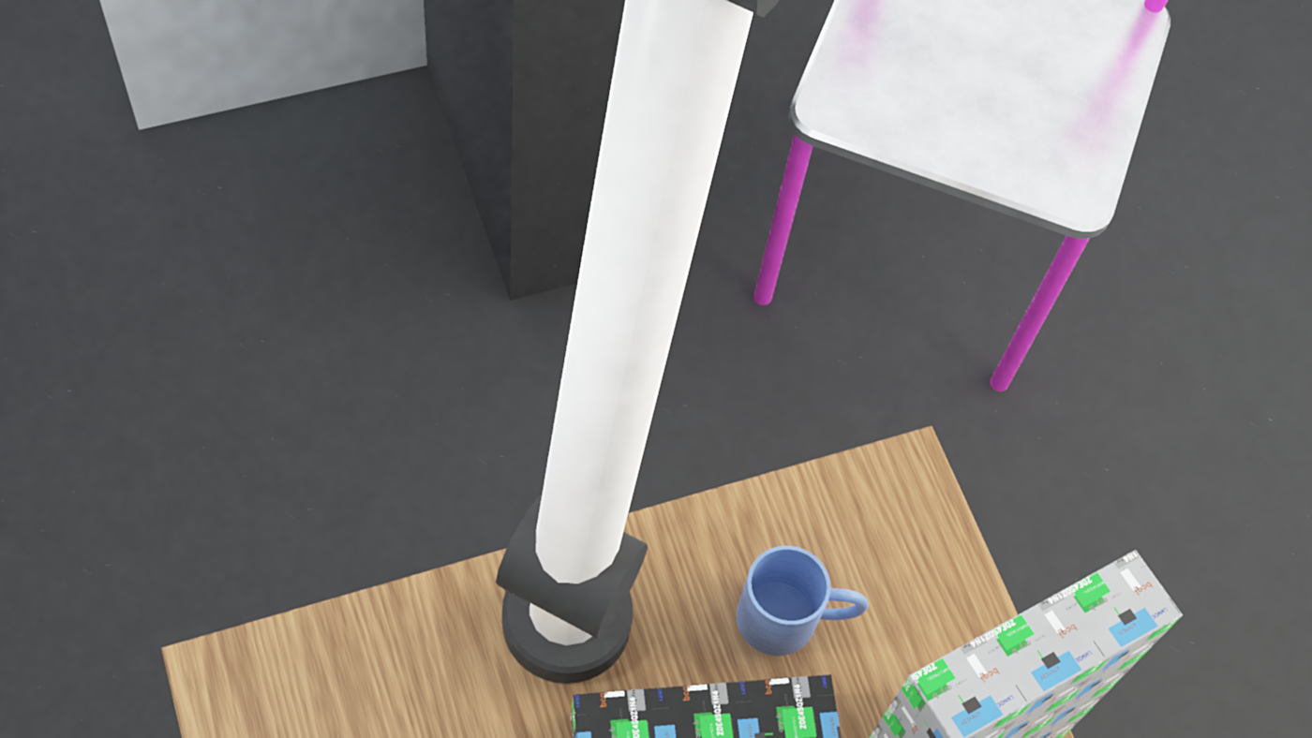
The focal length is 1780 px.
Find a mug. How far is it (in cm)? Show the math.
Position in the image: (789, 597)
Edge pixels: (758, 649), (825, 567)
Size in the image = √((825 − 758)² + (649 − 567)²) = 106 px
True size ≈ 9.0 cm
Distance from the camera = focal length × true size ÷ size in the image = 1780 × 9.0 ÷ 106 = 151.1 cm
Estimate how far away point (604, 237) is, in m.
1.014
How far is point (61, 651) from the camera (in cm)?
238.6
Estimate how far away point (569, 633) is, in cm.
142.7
